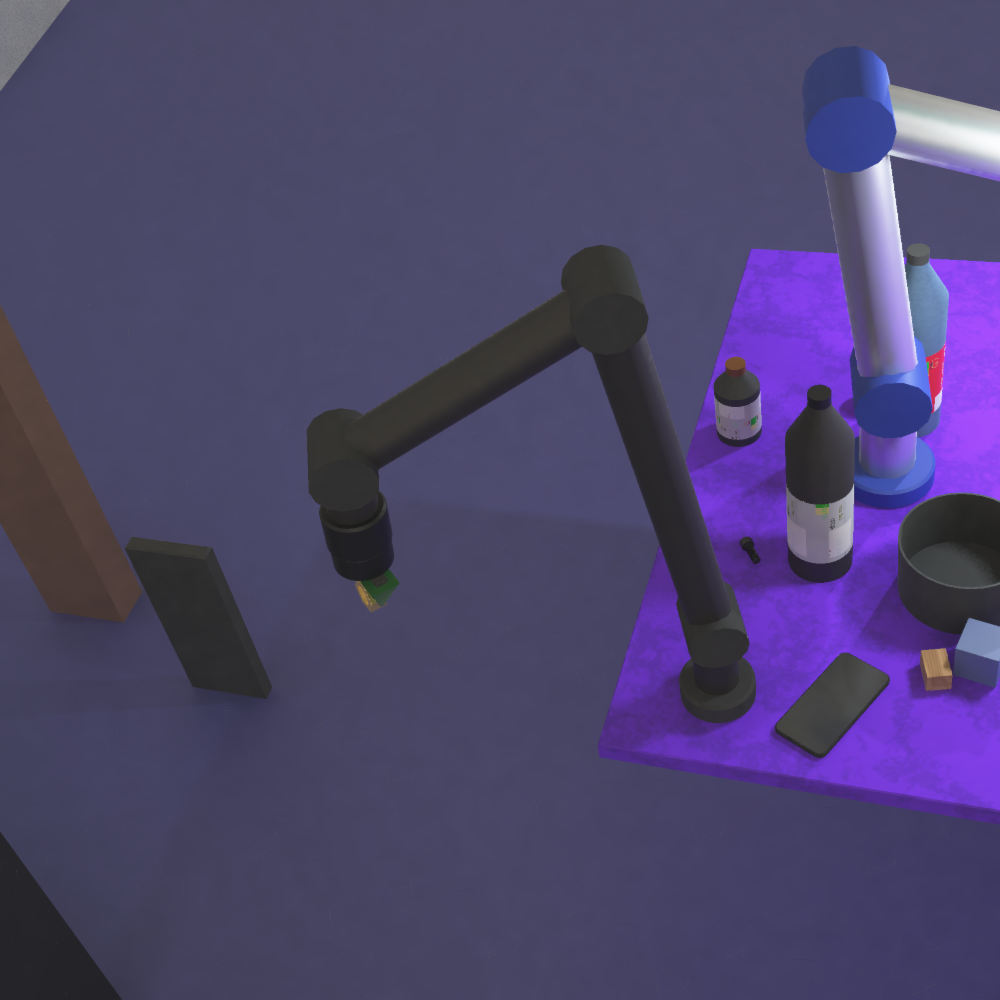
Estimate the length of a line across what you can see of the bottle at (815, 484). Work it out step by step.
True span ≈ 8.5 cm
Edges: (786, 484), (853, 484)
Span in the image = 853 - 786 = 67 px
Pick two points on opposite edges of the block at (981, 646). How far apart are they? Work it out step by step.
True span ≈ 7.5 cm
Edges: (972, 680), (988, 624)
Span in the image = sqrt((988 - 972)^2 + (680 - 624)^2) = 58 px
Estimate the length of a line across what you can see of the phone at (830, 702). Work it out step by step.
True span ≈ 7.3 cm
Edges: (811, 686), (854, 723)
Span in the image = sqrt((854 - 811)^2 + (723 - 686)^2) = 57 px
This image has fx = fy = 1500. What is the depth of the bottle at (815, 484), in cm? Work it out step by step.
Depth = focal length * true span / span in the image = 1500 * 8.5 / 67 = 190.3 cm
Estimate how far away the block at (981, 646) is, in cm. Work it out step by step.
Depth = focal length * true span / span in the image = 1500 * 7.5 / 58 = 194.0 cm
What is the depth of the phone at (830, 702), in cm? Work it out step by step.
Depth = focal length * true span / span in the image = 1500 * 7.3 / 57 = 192.1 cm
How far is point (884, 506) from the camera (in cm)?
212.1
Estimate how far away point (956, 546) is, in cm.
205.3
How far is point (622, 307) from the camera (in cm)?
143.6
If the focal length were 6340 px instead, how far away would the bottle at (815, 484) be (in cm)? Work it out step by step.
Depth = focal length * true span / span in the image = 6340 * 8.5 / 67 = 804.3 cm
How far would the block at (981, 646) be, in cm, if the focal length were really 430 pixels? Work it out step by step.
Depth = focal length * true span / span in the image = 430 * 7.5 / 58 = 55.6 cm
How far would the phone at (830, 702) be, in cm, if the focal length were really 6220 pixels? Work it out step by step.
Depth = focal length * true span / span in the image = 6220 * 7.3 / 57 = 796.6 cm
